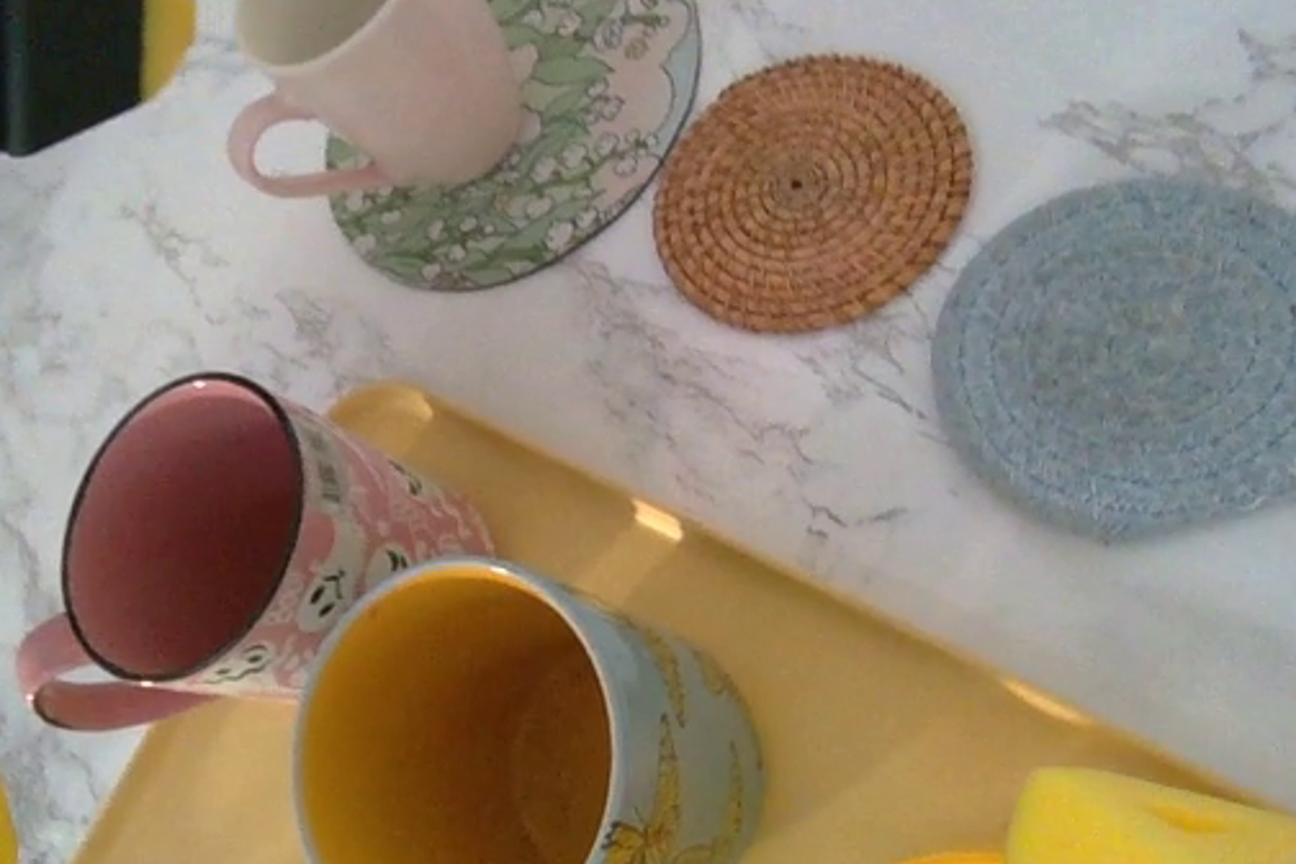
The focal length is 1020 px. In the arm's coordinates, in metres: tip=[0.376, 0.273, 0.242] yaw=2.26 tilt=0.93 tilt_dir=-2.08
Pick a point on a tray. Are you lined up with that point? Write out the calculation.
Tray: at (891, 754)
Where the gripper would land if lowered straight down: (871, 849)
Error right in the image ≈ 0.008 m
Error up in the image ≈ 0.024 m
Image right, in the arm's axes = (cos(yaw), sin(yaw)) = (cos(2.26), sin(2.26)) = (-0.636, 0.772)
Image up, in the arm's axes = (-sin(yaw), cos(yaw)) = (-0.772, -0.636)
Move = error right · image right + error up · image up = 0.008 · (-0.636, 0.772) + 0.024 · (-0.772, -0.636) = (-0.024, -0.009) m
Goal = tip + move = (0.376, 0.273) + (-0.024, -0.009) = (0.352, 0.264) m
Distance to move = √((-0.024)² + (-0.009)²) = 0.026 m
Lined up (within 0.02 m)? 0.026 ≥ 0.02, so no
